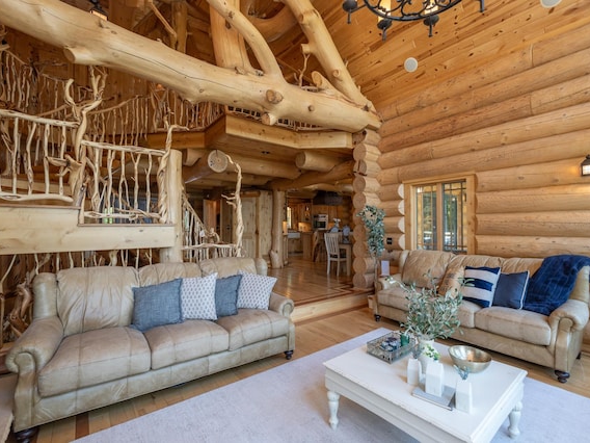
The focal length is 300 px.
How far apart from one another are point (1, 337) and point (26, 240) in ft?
3.66

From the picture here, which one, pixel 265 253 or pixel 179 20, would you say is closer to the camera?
pixel 179 20

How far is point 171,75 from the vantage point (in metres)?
3.23

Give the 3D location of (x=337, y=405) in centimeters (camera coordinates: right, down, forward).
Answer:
(30, 128, 209)

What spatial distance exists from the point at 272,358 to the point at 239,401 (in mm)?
797

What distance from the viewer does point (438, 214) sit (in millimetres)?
4887

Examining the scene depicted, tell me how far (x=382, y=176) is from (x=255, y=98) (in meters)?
2.86

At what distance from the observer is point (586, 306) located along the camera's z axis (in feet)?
9.61

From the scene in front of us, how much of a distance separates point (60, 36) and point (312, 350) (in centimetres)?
389

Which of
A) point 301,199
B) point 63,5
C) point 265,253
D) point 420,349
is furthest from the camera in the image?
point 301,199

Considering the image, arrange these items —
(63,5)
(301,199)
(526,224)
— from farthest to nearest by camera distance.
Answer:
(301,199), (526,224), (63,5)

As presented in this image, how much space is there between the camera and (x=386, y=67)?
4956mm

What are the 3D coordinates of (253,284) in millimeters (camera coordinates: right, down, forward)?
(-451, 694, 3315)

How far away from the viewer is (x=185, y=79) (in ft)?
10.8

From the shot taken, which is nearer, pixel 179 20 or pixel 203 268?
pixel 203 268

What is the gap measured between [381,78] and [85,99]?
18.6 feet

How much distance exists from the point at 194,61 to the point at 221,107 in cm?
170

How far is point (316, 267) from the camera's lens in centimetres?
836

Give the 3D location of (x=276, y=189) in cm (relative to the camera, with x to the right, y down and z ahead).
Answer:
(-50, -88, 835)

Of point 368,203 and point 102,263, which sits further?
point 368,203

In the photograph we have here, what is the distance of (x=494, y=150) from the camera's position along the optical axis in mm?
4089

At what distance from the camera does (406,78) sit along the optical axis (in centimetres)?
493

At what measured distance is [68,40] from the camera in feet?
9.05
